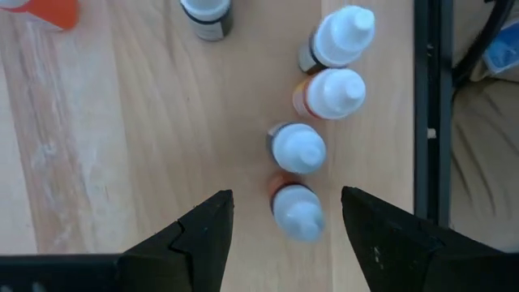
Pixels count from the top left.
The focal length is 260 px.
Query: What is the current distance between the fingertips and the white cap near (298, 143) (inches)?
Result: 1.3
